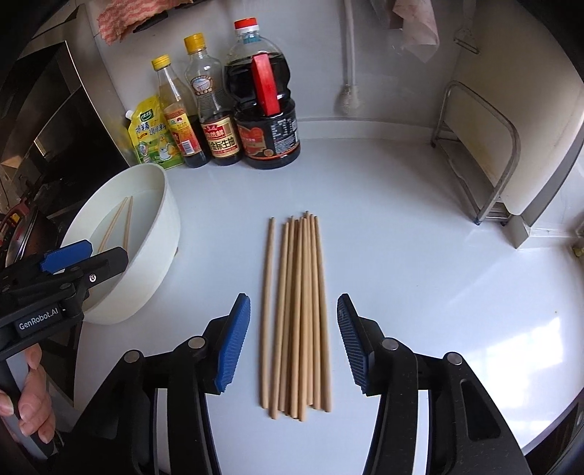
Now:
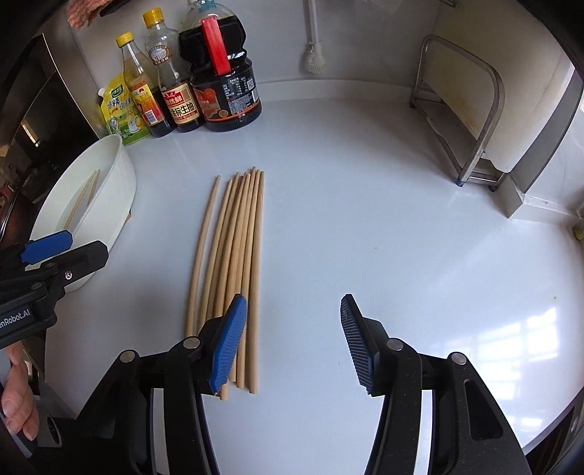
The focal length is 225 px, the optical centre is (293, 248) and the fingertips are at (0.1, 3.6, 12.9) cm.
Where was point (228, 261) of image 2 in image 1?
[299, 302]
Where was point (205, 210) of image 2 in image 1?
[265, 252]
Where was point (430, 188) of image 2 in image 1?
[452, 226]
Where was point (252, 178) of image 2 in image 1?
[308, 223]
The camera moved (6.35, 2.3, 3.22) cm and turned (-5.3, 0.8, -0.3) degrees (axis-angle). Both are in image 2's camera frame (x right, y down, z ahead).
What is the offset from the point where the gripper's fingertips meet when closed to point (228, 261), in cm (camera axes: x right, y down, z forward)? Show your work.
Same point in image 1: (299, 302)
Lens distortion: small
Corrected for the turn = (299, 302) rotated by (5.3, -0.8, 0.3) degrees = (296, 280)
Disparity in x = 296 − 228 = 68 px
Pixels from centre = 296 − 293 = 3 px
Depth = (focal length × move right − pixels from centre × move ahead) / disparity = (225 × 6.35 − 3 × 3.22) / 68 = (1428.75 − 9.66) / 68 = 1419.09 / 68 = 20.9 cm
Right of the camera ≈ -6.2 cm
Down from the camera ≈ 1.2 cm
From the fingertips = (right, down, depth) − fingertips = (-6.2, 1.2, 20.9) − (0.1, 3.6, 12.9) = (-6.3, -2.4, 8.0) cm
If I closed now, would that point be between the fingertips? no
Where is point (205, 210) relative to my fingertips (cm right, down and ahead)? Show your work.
Same point in image 1: (265, 252)
Lens distortion: too large to triangulate
Depth ≈ 24.7 cm
Right of the camera ≈ -10.3 cm
Down from the camera ≈ -4.5 cm
From the fingertips = (right, down, depth) − fingertips = (-10.3, -4.5, 24.7) − (0.1, 3.6, 12.9) = (-10.4, -8.1, 11.8) cm
If I closed now, would that point be between the fingertips? no
